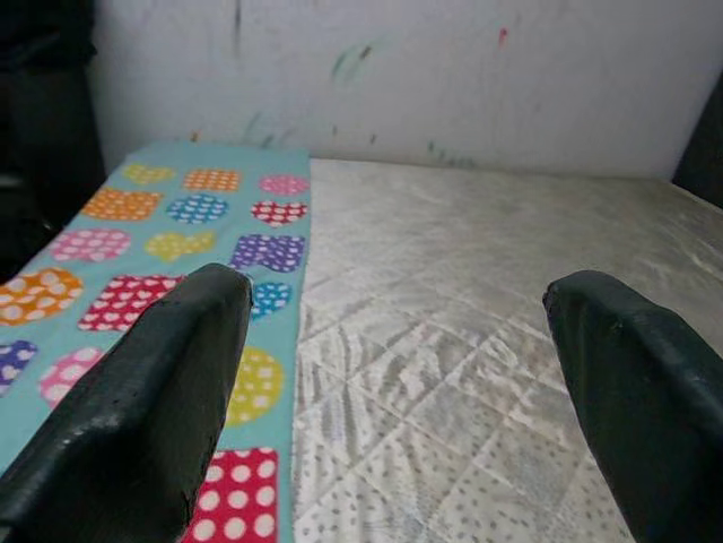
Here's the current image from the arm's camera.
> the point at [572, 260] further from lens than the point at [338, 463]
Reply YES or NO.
YES
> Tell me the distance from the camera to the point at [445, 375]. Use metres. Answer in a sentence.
The distance from the camera to the point at [445, 375] comes out to 0.653 metres.
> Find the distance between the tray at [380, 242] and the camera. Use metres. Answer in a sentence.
I don't see any tray in this image.
